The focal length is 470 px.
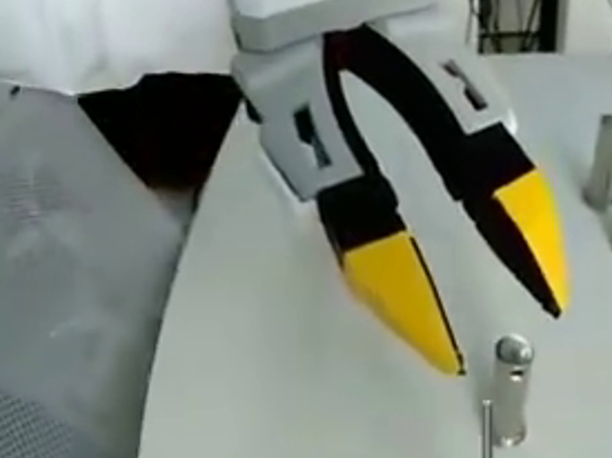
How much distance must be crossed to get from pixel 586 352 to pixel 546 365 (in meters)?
0.023

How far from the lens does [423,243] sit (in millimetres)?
283

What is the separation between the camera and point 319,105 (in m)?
0.156

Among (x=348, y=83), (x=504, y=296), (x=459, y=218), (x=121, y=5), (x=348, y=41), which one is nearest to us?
(x=348, y=41)

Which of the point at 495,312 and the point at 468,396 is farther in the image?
the point at 495,312

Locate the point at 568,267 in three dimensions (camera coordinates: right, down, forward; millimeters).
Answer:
(147, 20, 237)

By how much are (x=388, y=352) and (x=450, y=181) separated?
4.15 inches

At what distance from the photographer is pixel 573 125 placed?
1.191 feet

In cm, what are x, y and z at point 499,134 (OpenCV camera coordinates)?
(6.5, -3.4, 15.1)

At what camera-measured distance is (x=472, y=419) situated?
184 millimetres

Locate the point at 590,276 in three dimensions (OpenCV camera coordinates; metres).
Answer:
(0.157, 0.025, 0.228)

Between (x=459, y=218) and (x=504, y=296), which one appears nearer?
(x=504, y=296)

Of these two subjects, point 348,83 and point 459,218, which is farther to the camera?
point 348,83

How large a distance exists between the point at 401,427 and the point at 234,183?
0.261m

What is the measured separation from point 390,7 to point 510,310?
0.162m

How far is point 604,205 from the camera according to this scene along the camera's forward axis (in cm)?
26.6

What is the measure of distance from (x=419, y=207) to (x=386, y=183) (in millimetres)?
173

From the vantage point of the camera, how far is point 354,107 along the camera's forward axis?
0.464 meters

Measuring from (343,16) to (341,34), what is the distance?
20mm

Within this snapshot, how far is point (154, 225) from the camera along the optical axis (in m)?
0.340

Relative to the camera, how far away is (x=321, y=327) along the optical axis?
25.0 centimetres

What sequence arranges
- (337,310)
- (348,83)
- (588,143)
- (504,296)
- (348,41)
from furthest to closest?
(348,83) > (588,143) > (337,310) > (504,296) > (348,41)

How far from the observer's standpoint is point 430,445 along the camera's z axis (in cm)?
18.1
